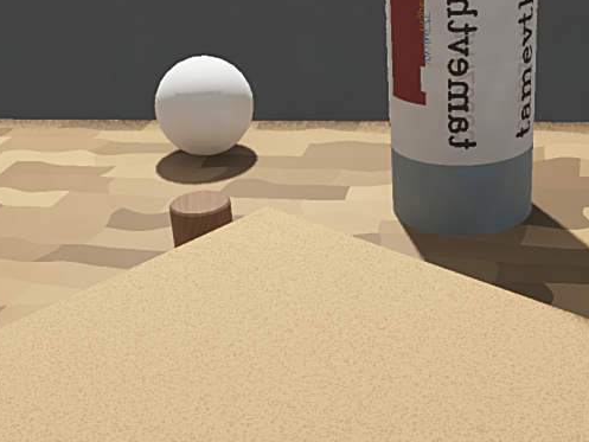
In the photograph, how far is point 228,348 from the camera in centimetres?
35.1

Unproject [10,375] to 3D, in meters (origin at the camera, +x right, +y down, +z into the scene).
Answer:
(-0.106, 0.057, 0.344)

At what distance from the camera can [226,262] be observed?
0.416 m

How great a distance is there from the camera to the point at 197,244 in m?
0.434

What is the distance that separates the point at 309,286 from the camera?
391 millimetres

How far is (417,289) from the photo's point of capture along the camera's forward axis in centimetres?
38.2

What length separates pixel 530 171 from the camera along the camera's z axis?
0.503 metres

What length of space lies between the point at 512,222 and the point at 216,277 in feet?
0.591

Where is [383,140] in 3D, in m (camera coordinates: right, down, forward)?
(0.061, -0.055, 0.638)

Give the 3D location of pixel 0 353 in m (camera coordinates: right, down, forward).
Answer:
(-0.114, 0.052, 0.358)

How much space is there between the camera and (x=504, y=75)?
463mm

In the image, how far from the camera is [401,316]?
0.363m

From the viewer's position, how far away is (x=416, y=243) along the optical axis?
19.39 inches
